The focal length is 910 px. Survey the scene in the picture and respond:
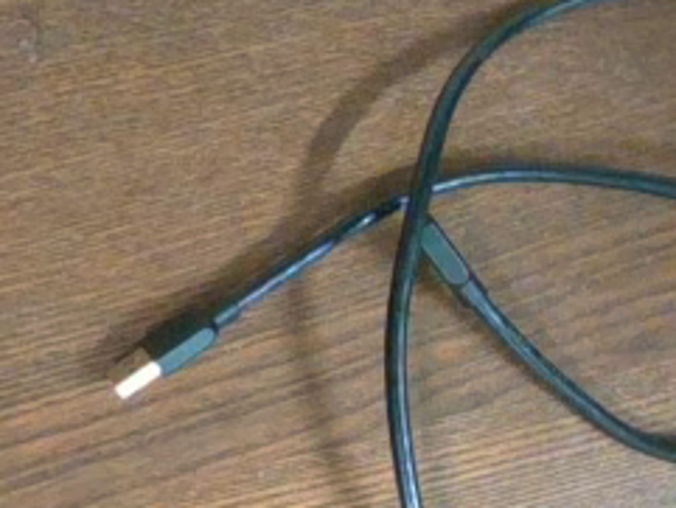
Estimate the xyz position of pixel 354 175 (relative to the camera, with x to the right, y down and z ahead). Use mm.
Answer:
(4, -22, 271)

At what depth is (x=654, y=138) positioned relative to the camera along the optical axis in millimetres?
290

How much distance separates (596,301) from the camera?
0.277m

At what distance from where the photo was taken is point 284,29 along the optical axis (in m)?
0.275

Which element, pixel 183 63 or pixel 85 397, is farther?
pixel 183 63

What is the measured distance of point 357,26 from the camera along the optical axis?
27.9 centimetres

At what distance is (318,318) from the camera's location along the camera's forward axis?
261 mm

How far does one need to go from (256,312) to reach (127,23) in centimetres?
9.2

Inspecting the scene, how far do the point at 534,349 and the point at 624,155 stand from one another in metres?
0.066

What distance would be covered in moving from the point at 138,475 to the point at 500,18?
171 mm

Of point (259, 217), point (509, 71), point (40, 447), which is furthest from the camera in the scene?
point (509, 71)

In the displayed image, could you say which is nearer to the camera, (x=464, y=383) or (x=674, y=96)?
(x=464, y=383)

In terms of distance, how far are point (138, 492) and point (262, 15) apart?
5.61 inches

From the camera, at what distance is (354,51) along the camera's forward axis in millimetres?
277

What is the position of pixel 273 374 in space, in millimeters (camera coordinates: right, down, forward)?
(-19, 34, 256)

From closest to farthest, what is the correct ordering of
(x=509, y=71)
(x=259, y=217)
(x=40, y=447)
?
1. (x=40, y=447)
2. (x=259, y=217)
3. (x=509, y=71)

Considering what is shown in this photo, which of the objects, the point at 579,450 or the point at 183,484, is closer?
the point at 183,484

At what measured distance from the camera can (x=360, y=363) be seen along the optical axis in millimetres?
261

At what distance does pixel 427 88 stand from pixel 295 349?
8.7cm

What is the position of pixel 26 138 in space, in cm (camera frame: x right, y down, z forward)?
(-8.9, -3.3, 25.4)

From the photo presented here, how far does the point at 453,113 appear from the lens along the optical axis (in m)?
0.277

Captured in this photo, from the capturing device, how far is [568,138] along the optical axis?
0.934 ft

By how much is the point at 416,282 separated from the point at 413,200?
0.023 meters
